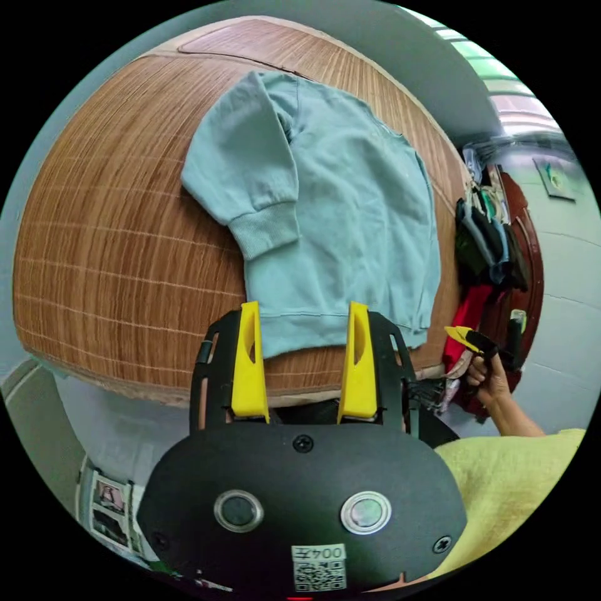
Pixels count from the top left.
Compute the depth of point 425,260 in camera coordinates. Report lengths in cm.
around 48.7 cm
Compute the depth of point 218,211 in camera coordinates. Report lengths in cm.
around 21.9 cm
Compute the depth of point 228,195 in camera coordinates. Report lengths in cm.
around 22.2 cm
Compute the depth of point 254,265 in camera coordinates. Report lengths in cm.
around 26.4 cm
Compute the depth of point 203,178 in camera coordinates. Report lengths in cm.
around 19.9 cm
